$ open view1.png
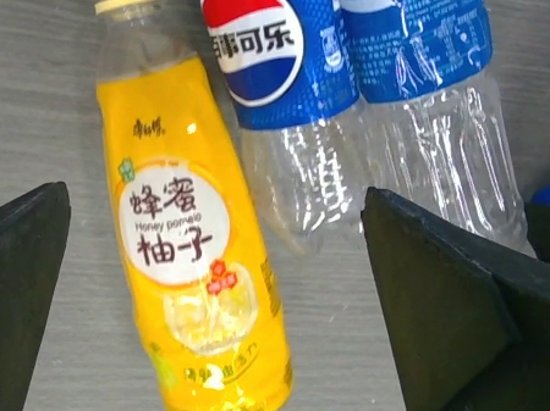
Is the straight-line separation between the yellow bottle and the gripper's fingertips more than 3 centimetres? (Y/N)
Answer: Y
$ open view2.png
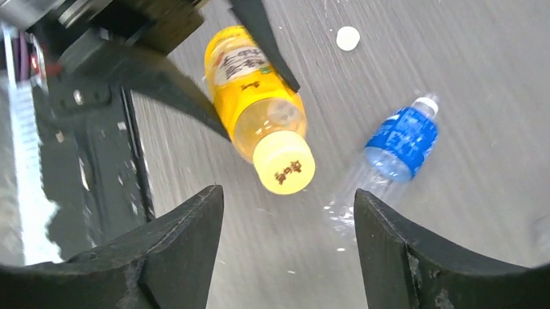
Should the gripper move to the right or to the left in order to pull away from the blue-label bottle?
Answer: Left
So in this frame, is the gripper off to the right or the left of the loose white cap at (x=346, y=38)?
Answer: Left
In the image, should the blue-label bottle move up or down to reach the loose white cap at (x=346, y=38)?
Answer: Up
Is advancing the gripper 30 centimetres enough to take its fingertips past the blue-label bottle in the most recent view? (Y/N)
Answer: Y
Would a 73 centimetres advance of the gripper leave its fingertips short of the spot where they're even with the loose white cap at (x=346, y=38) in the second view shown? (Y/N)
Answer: N
